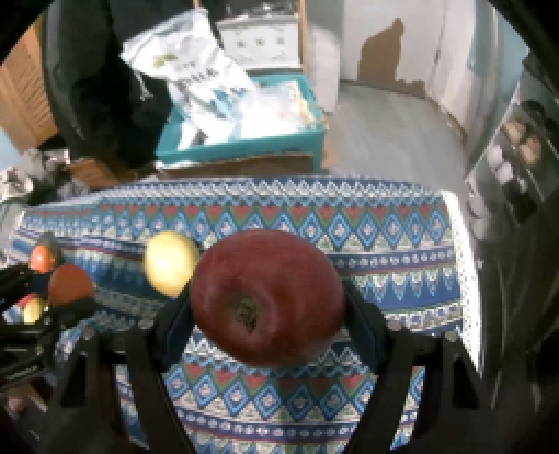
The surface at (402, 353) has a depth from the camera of 5.3 cm.
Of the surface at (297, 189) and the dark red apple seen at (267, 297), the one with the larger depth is the surface at (297, 189).
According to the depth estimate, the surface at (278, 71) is 50.1 cm from the camera.
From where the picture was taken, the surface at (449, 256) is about 20.7 cm away.
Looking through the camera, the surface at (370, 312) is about 7.9 cm away.
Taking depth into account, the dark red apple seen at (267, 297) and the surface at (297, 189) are 21.5 cm apart.
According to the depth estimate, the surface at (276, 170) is 44.8 cm from the camera.
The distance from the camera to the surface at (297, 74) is 47.6 cm.
